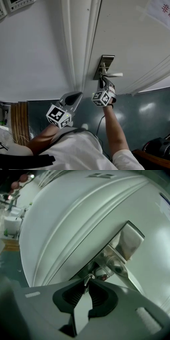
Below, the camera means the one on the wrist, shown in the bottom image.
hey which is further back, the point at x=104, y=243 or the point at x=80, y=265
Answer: The point at x=80, y=265
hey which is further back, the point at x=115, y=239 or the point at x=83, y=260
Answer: The point at x=83, y=260
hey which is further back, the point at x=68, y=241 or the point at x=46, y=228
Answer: The point at x=46, y=228
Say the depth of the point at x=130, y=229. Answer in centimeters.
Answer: 9.3 centimetres
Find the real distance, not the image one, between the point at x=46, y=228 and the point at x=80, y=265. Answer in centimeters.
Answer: 22.1 centimetres
